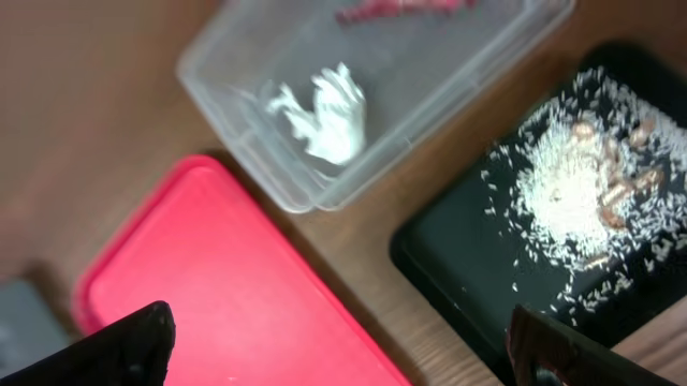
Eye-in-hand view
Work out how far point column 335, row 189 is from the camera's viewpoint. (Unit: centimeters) ~28.9 centimeters
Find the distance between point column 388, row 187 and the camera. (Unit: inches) ~14.5 inches
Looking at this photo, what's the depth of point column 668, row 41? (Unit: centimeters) ~30.4 centimeters
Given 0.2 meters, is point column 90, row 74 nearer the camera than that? no
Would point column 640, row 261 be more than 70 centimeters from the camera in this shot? no
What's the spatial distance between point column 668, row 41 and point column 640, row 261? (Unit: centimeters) ~19.5 centimeters
